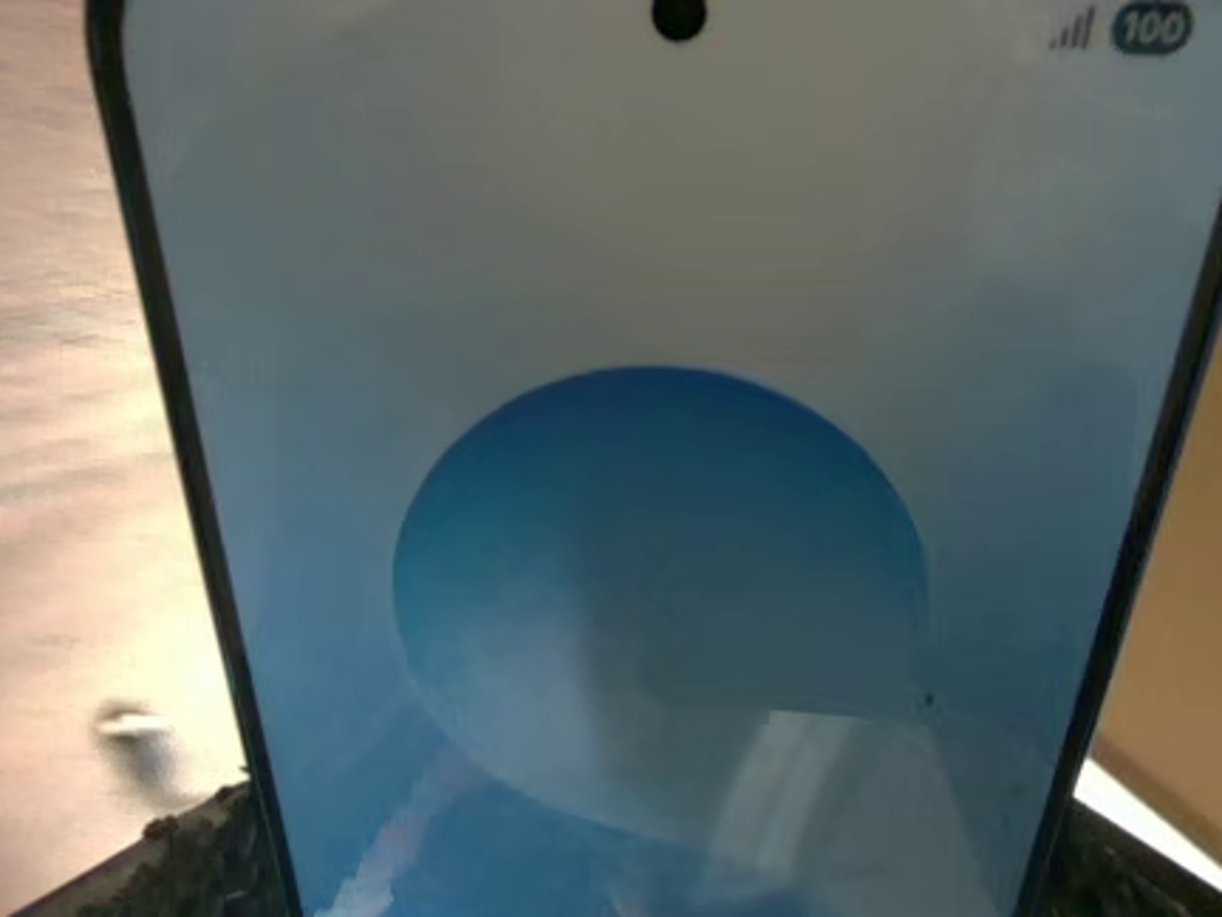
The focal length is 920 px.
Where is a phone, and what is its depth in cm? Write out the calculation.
Location: (683, 301)
Endpoints: (193, 509), (1158, 509)
Apparent span = 1158 - 193 = 965 px
Physical span ≈ 7.8 cm
Depth = focal length × physical span / apparent span = 920 × 7.8 / 965 = 7.4 cm
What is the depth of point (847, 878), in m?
0.090
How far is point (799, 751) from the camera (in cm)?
8.4
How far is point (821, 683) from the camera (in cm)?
8.1
